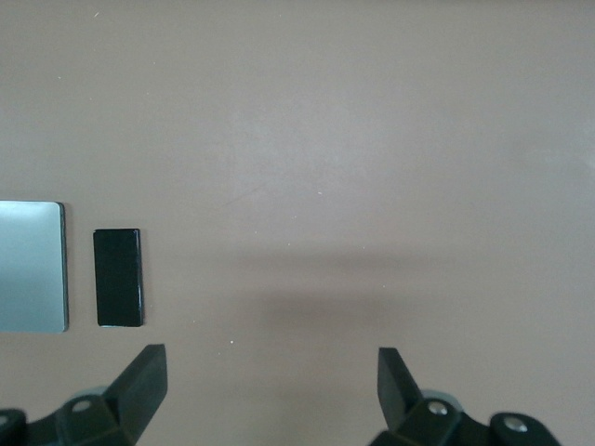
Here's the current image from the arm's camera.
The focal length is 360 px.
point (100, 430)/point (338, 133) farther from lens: Point (338, 133)
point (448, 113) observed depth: 54.4 centimetres
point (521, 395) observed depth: 57.4 centimetres
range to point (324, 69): 54.4 centimetres
